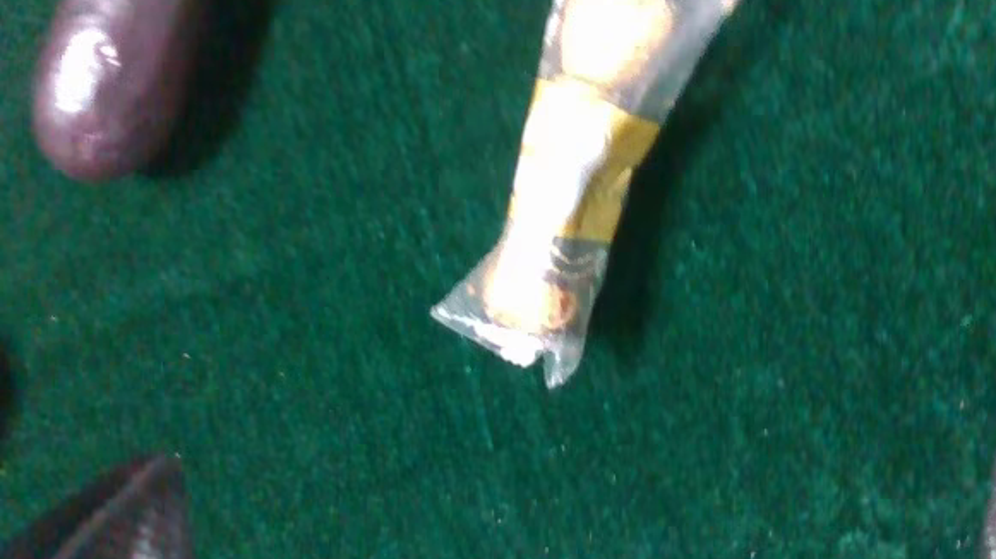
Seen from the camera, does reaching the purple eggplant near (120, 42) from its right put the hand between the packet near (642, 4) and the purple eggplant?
yes
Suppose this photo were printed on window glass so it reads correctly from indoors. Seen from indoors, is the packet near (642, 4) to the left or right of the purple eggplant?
right
